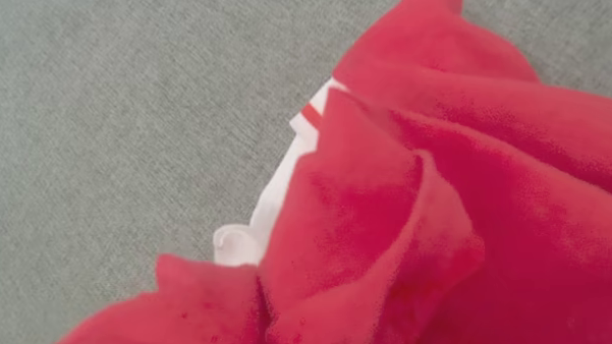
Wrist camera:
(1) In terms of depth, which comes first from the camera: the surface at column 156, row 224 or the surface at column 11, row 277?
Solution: The surface at column 156, row 224.
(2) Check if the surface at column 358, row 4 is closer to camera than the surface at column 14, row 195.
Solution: Yes.
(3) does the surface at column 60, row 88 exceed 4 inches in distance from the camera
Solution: Yes.
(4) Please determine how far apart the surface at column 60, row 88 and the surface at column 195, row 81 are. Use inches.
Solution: ~3.1 inches.
